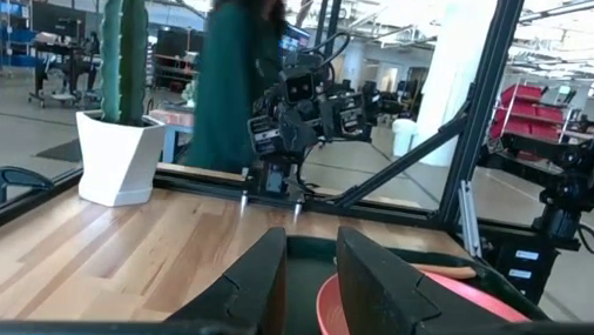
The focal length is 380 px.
depth at pixel (x=417, y=265)	24 inches
line length pixel (x=67, y=13) to pixel (x=128, y=222)	198 inches
pixel (x=128, y=222) camera depth	23 inches
camera-to-pixel (x=308, y=199) distance	31 inches
pixel (x=249, y=246) distance from lens	23 inches
farther of pixel (x=67, y=13) and pixel (x=457, y=120)	pixel (x=67, y=13)
pixel (x=236, y=141) camera depth	35 inches
point-to-point distance pixel (x=457, y=120)–pixel (x=308, y=199)	13 inches
